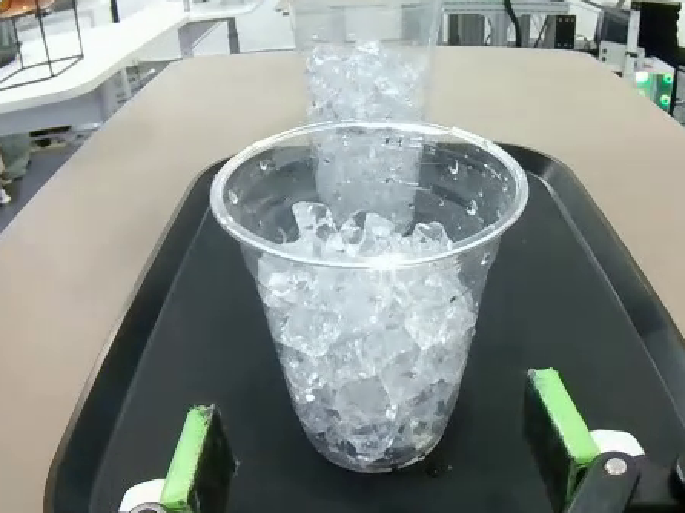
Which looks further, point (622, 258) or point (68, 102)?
point (68, 102)

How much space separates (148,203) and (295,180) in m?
0.23

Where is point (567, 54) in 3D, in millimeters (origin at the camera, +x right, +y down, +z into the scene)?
(310, -276, 689)

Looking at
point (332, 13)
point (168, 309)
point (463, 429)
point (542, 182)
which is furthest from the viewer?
point (542, 182)

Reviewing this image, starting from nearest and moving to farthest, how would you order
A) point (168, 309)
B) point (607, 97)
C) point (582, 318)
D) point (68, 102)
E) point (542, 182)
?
point (582, 318) < point (168, 309) < point (542, 182) < point (607, 97) < point (68, 102)

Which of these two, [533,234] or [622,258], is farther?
[533,234]

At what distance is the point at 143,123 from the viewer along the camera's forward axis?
526 millimetres

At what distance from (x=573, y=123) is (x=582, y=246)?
214 millimetres

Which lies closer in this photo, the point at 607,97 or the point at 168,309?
the point at 168,309

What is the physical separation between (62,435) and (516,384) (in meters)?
0.20

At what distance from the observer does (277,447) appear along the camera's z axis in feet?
0.70

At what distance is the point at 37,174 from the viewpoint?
265.1 cm

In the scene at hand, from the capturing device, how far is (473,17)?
7.721 ft

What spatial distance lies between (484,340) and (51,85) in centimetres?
74.3

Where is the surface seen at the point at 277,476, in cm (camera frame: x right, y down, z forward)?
(-2.5, 8.4, 20.1)

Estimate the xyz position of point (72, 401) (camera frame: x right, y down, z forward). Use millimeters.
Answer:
(-126, 69, 235)

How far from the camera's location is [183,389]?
0.24 meters

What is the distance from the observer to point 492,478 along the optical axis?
0.633ft

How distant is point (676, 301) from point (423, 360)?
0.19 m

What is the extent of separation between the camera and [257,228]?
0.570 ft

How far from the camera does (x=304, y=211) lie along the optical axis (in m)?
0.19

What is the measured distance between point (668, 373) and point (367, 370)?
0.15m

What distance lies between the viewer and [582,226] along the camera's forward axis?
32.0cm
